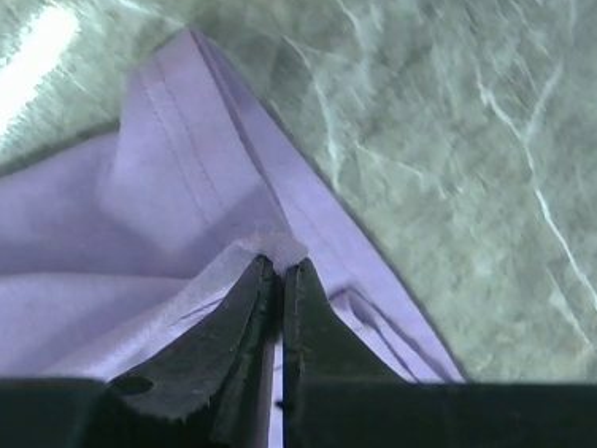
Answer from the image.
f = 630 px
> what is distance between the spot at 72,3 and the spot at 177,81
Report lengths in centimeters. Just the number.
4.0
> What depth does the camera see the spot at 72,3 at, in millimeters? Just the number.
192
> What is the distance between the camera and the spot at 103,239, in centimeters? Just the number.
22.9
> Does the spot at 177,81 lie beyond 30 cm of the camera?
No
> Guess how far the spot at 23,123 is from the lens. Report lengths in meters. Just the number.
0.209
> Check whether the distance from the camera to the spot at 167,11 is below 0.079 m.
No
